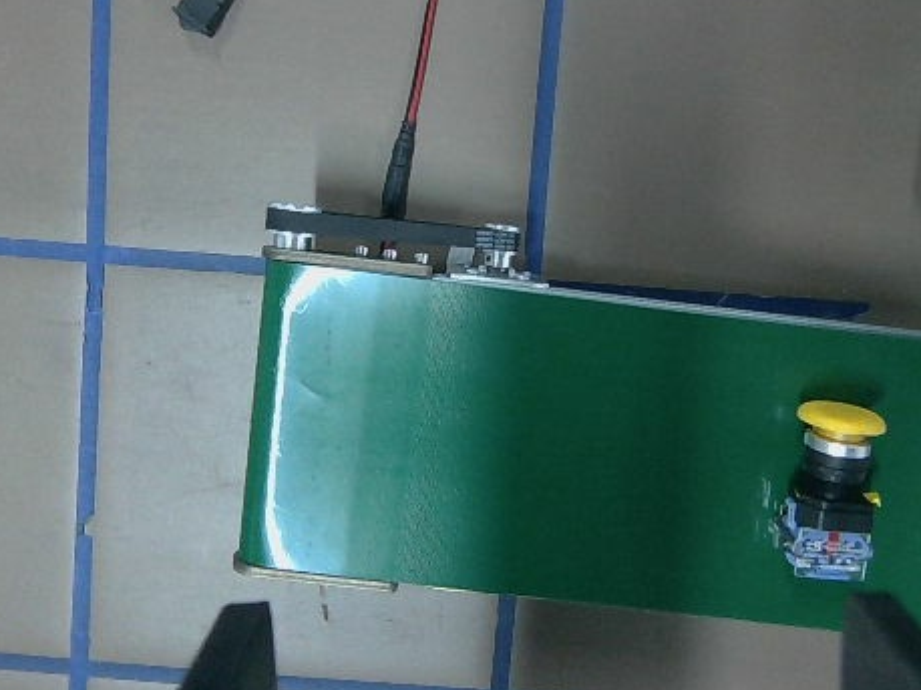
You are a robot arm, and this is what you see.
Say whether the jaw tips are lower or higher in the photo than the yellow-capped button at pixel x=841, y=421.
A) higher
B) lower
B
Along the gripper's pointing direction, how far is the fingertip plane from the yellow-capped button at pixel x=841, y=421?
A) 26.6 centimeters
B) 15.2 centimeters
A
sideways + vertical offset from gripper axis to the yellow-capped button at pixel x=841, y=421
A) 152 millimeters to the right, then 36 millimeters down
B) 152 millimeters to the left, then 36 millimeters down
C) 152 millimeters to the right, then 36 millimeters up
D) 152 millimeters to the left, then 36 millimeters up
A
